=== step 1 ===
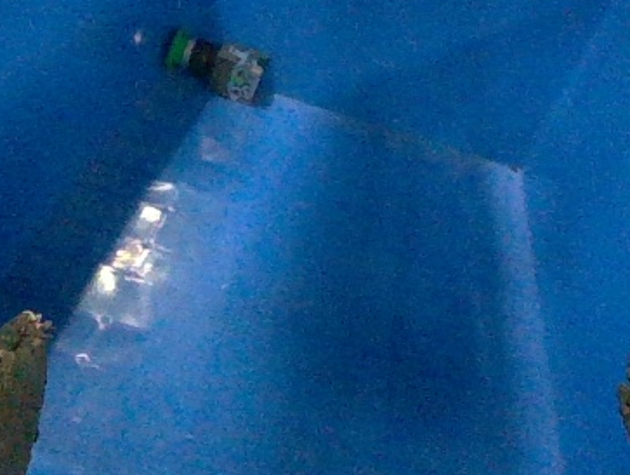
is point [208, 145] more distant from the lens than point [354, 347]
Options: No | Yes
Yes
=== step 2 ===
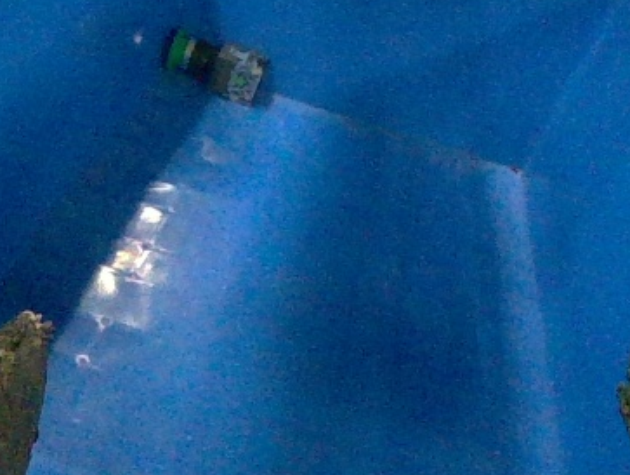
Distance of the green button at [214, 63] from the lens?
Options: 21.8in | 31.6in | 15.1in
21.8in
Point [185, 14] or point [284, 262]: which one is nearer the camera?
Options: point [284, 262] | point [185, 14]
point [284, 262]
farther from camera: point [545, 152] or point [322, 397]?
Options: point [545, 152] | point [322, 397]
point [545, 152]
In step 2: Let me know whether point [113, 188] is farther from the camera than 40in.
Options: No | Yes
No
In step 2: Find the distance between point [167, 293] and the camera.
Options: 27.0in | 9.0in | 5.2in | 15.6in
15.6in
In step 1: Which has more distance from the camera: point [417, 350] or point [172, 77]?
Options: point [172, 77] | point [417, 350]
point [172, 77]
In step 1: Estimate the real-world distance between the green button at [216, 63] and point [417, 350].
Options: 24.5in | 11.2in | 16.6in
11.2in
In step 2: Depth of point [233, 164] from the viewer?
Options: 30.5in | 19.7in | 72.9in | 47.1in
19.7in
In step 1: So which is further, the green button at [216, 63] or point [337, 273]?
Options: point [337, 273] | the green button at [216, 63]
the green button at [216, 63]
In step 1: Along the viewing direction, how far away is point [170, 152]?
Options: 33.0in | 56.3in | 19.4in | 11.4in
19.4in
